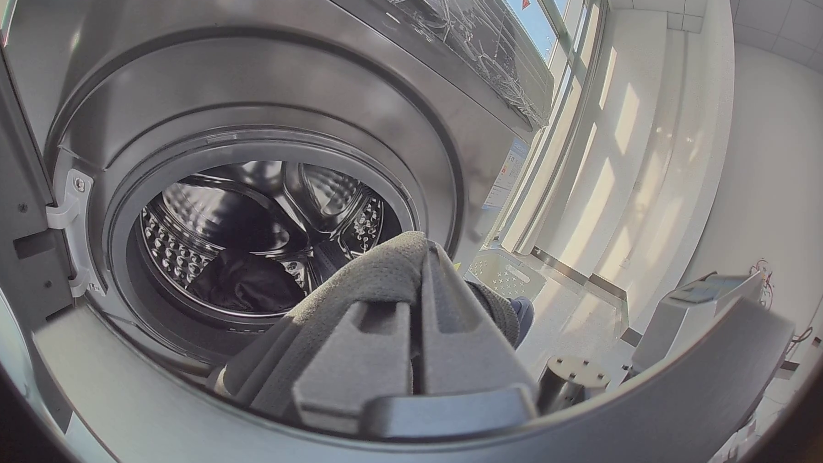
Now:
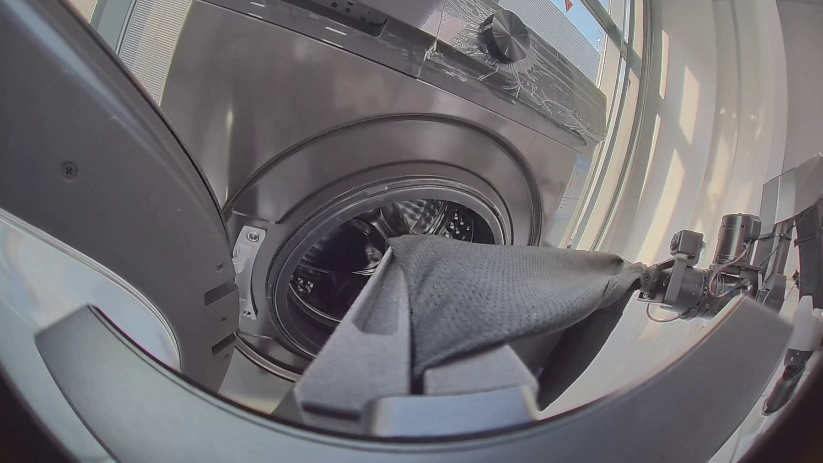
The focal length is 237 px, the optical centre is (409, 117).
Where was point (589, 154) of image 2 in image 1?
[527, 140]
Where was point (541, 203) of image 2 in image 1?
[465, 190]
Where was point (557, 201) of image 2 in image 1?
[486, 189]
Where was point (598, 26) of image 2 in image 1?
[550, 31]
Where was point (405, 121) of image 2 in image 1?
[272, 40]
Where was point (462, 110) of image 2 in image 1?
[367, 43]
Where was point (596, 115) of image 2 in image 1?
[541, 95]
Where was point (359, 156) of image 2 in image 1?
[203, 85]
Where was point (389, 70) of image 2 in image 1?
out of view
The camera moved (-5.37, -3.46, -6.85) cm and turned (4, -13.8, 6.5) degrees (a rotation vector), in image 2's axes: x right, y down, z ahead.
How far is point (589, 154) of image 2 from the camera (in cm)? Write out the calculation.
In image 1: (527, 140)
Lens distortion: too large to triangulate
Depth by eye ≈ 35.4 cm
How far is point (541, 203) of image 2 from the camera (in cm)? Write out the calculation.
In image 1: (465, 190)
Lens distortion: too large to triangulate
Depth by eye ≈ 31.7 cm
